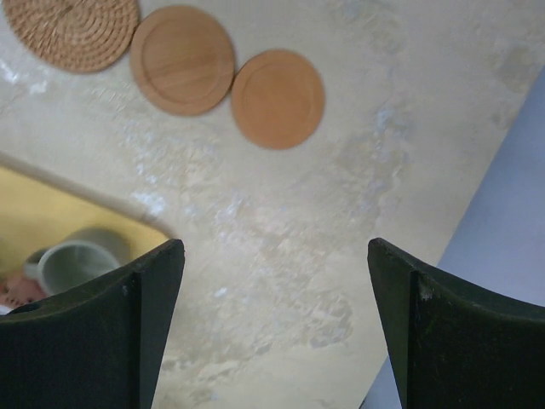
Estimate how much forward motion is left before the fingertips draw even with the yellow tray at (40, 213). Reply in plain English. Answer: The remaining forward travel before the fingers are even with the yellow tray at (40, 213) is 111 mm.
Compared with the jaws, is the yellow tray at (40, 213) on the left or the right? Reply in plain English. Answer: In this image, the yellow tray at (40, 213) sits on the gripper's left.
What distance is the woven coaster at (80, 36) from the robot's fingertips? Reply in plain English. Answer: Right now, the woven coaster at (80, 36) is 261 mm from the gripper tips.
